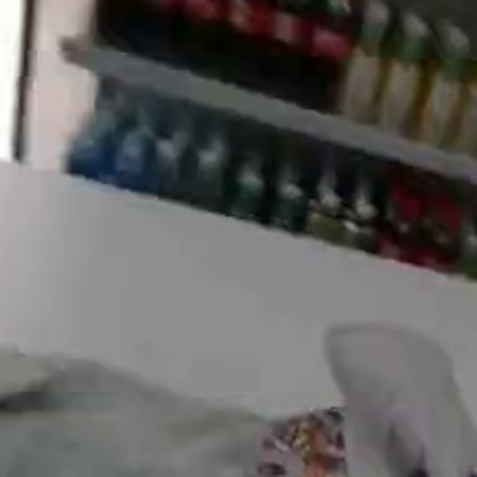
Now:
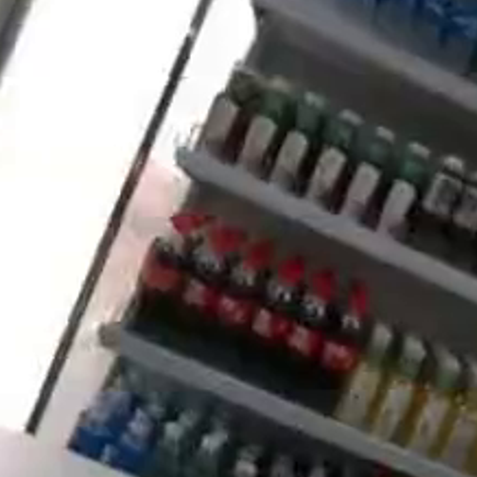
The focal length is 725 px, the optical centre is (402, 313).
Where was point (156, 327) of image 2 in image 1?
[123, 32]
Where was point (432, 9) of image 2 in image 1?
out of view
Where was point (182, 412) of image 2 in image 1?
[175, 129]
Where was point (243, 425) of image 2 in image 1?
[242, 136]
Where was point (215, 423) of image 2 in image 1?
[212, 137]
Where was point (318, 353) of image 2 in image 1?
[307, 43]
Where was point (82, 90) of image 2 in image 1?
out of view
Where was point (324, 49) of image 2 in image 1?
out of view
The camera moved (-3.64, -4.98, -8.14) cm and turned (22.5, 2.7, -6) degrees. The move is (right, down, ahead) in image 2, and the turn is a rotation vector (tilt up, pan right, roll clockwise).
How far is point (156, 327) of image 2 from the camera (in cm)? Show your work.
Match in image 1: (123, 32)
Lens distortion: small
Without the rotation = (123, 32) rotated by (-22.5, -2.7, 6) degrees = (120, 300)
Shift in x = 120 - 156 = -36 px
Pixels from centre = 120 - 402 = -282 px
Depth = (focal length * move right - pixels from centre * move ahead) / shift = (725 * (-3.64) - (-282) * (-8.14)) / (-36) = (-2639 - 2295.48) / (-36) = -4934.48 / (-36) = 137.1 cm
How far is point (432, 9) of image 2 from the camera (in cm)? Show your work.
Match in image 1: out of view, so can't triangulate
Depth by eye ≈ 141.5 cm
